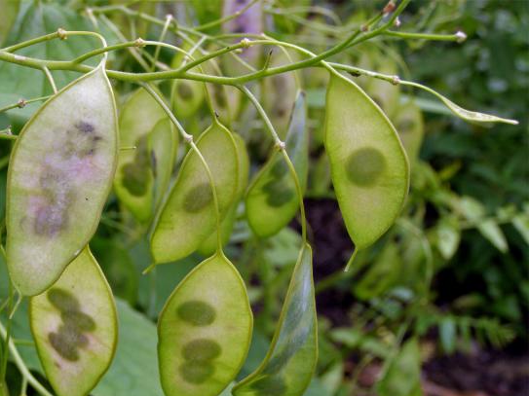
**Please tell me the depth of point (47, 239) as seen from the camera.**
288 mm

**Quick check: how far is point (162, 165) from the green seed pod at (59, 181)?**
106 mm

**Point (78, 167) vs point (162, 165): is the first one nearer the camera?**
yes

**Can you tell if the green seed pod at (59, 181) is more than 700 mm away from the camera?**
no

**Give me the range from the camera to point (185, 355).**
330 mm

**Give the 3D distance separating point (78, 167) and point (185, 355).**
65 mm

